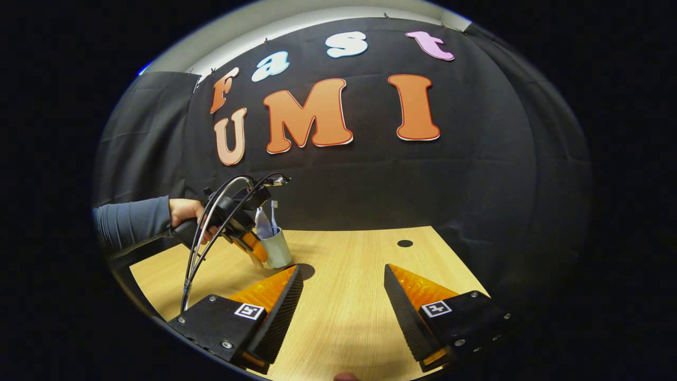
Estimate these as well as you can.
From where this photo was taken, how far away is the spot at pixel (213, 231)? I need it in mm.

260

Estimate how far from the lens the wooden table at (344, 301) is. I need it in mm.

273

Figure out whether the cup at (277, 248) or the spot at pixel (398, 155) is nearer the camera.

cup at (277, 248)

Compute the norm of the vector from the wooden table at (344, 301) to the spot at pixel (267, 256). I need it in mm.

217

